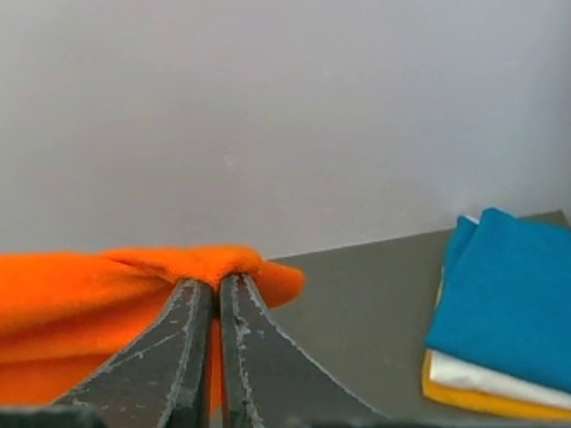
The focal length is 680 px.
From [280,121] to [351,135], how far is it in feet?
0.276

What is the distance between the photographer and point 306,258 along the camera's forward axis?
0.892m

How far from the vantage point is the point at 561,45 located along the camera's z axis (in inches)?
28.50

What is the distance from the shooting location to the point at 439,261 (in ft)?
2.779

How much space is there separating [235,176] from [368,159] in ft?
0.520

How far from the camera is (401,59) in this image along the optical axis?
2.369ft

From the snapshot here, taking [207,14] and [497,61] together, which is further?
[497,61]

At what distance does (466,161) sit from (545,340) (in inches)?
10.02

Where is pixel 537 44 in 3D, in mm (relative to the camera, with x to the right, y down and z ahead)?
(264, -179, 722)

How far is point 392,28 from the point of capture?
2.287 feet

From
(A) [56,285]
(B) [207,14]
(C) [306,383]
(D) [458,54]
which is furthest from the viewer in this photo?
(D) [458,54]

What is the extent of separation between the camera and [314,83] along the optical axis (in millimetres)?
733

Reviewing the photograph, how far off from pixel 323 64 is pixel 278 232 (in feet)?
0.795

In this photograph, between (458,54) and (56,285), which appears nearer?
(56,285)

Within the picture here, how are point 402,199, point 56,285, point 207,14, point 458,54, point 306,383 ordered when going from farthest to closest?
point 402,199 > point 458,54 > point 207,14 > point 56,285 > point 306,383

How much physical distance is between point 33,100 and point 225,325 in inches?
26.75

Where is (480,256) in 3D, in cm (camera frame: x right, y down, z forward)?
(20.3, 4.4, 72.5)

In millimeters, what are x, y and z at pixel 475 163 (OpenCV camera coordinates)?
(225, -61, 821)

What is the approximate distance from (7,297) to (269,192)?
0.680 meters

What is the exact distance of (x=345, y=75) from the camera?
730 mm

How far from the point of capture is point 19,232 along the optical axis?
2.761ft

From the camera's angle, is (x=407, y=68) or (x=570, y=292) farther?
(x=407, y=68)

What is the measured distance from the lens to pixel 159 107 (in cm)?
73.9
